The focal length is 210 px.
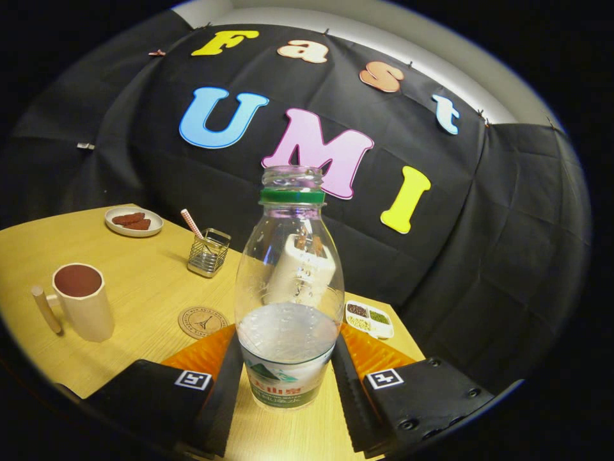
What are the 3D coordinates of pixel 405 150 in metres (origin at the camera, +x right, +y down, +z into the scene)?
(0.388, -0.357, 0.702)

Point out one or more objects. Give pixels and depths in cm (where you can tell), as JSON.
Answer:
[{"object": "wooden table", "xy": [143, 282], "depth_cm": 31.3}, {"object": "cream cup", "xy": [82, 301]}, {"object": "striped straw", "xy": [192, 225], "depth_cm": 38.3}, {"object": "round cork coaster", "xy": [203, 321], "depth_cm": 27.5}, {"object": "clear plastic bottle", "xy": [288, 301]}]

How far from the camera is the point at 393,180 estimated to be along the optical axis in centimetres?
71.2

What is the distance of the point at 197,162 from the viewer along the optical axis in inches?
25.35

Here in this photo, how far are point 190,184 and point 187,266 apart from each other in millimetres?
389

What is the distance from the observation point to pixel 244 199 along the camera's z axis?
2.225 ft

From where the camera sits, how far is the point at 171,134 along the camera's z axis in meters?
0.610

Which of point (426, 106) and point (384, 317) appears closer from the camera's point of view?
point (384, 317)

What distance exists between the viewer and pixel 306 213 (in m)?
0.096

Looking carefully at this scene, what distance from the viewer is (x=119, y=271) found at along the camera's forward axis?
296mm

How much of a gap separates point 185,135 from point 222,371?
84.1 centimetres

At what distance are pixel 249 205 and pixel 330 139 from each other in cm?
39.0

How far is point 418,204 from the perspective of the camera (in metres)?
0.740

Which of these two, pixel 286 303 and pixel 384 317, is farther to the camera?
pixel 384 317

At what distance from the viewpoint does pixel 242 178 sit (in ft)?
2.181

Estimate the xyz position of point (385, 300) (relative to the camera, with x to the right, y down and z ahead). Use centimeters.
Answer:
(34.4, 34.0, 81.4)

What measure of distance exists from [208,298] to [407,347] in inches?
19.83

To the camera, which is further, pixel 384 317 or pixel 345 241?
pixel 345 241
